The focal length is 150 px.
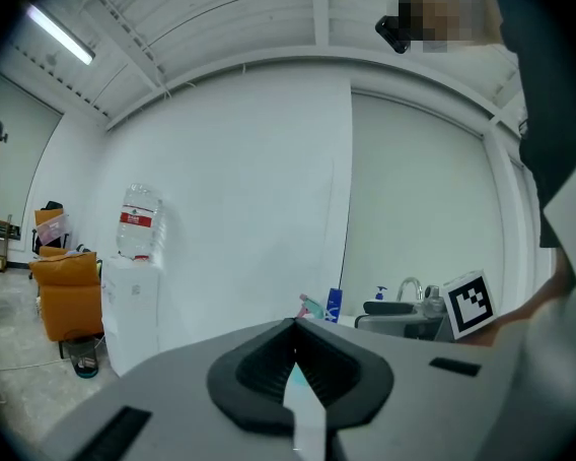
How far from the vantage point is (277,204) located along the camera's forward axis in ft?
2.450

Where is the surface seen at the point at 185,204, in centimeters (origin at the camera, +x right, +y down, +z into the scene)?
(-63.7, -16.6, 84.5)

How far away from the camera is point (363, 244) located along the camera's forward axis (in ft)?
2.570

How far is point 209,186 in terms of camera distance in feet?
2.751

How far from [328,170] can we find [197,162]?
0.836 metres

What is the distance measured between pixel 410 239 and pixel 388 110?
1071 millimetres

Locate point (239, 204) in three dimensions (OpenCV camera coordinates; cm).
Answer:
(-25.2, -13.7, 78.0)

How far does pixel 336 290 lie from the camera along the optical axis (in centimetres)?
56.0

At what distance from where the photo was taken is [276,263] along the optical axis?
69.1 cm

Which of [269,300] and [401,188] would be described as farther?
[401,188]

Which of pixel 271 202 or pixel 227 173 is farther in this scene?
pixel 227 173

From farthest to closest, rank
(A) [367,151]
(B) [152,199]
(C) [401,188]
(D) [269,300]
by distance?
(A) [367,151]
(C) [401,188]
(B) [152,199]
(D) [269,300]

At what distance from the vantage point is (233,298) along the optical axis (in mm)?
688

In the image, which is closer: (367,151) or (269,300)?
(269,300)

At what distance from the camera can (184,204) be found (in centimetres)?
84.6

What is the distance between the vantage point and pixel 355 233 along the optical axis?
2.630 feet

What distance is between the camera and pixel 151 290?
2.315 ft

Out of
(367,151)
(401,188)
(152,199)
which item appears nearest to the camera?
(152,199)

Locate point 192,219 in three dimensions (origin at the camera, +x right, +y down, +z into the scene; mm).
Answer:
(-560, -67, 813)

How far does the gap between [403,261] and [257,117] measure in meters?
1.279

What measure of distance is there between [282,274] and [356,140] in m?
0.986

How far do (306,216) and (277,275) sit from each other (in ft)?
1.004

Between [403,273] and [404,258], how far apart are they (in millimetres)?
86
